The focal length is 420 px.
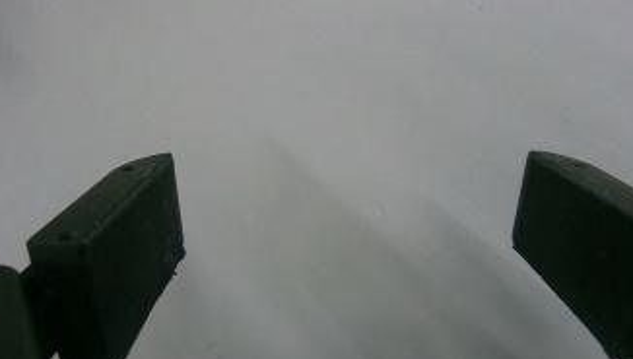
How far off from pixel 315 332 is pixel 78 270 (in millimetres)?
73

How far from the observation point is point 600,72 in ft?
0.456

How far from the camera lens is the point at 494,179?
131 mm

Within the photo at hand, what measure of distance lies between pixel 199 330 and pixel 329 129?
78 millimetres

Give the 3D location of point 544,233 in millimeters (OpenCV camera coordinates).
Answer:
(48, 11, 88)

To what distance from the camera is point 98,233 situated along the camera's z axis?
6.8cm

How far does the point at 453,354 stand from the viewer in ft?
0.371

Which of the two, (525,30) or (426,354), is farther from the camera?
(525,30)

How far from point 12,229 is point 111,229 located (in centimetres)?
11.1

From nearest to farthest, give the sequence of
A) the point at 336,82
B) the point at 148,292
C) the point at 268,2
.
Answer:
the point at 148,292, the point at 336,82, the point at 268,2

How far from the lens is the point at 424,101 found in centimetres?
14.6

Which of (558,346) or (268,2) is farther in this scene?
(268,2)

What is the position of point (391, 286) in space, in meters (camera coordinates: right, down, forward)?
(0.022, 0.031, 0.123)

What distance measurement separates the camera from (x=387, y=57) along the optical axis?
156mm

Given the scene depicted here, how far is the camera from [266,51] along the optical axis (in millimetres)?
167

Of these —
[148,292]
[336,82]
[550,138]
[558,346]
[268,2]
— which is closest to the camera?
[148,292]

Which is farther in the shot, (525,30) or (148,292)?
(525,30)

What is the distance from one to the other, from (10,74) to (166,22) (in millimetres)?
73

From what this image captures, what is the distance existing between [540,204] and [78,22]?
20.3cm

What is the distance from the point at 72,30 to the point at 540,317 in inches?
8.47

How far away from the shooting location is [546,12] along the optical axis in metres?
0.152

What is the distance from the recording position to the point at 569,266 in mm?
81

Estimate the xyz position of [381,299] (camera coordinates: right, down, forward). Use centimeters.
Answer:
(1.9, 3.5, 12.2)
